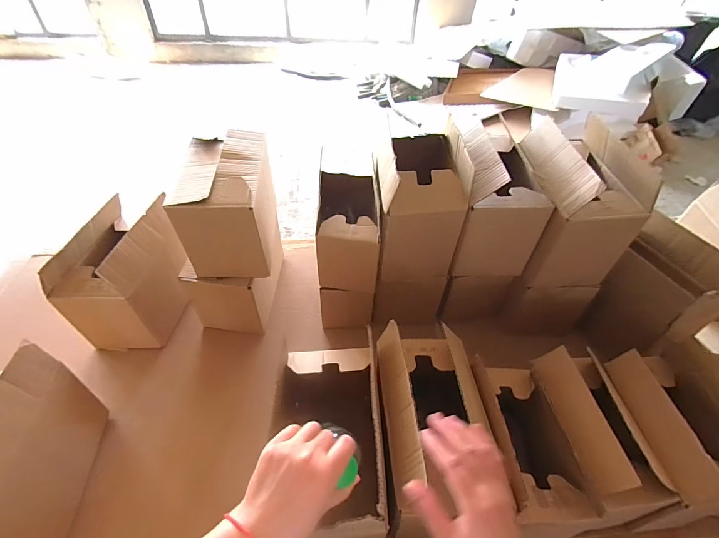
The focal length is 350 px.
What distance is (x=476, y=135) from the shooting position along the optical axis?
609mm

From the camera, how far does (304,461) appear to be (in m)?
0.302

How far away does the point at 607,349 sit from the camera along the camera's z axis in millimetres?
768

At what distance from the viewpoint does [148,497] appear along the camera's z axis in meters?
0.545

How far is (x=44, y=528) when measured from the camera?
0.459 m

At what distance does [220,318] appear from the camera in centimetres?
72.2

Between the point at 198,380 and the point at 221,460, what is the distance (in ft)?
0.510

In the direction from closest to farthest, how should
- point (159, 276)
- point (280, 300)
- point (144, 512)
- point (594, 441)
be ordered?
point (594, 441)
point (144, 512)
point (159, 276)
point (280, 300)

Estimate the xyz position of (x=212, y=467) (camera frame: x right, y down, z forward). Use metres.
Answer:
(-0.244, 0.331, 0.584)

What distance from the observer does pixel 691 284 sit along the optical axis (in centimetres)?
64.9

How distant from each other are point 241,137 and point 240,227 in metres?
0.201

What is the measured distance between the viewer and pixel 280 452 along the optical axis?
31.1 cm

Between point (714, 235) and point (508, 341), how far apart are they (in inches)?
20.15

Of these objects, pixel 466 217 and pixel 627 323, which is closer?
pixel 466 217

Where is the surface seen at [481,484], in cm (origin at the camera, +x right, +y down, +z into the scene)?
(10.8, 19.0, 30.9)

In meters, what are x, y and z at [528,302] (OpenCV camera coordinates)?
(0.357, 0.071, 0.742)

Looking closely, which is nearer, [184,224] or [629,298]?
[184,224]

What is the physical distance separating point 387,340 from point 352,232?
0.598ft

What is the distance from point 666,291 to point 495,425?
1.365 feet

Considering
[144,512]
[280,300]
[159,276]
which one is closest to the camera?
[144,512]

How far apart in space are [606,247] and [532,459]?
14.33 inches

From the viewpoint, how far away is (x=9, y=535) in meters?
0.403

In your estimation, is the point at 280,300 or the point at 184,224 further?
the point at 280,300
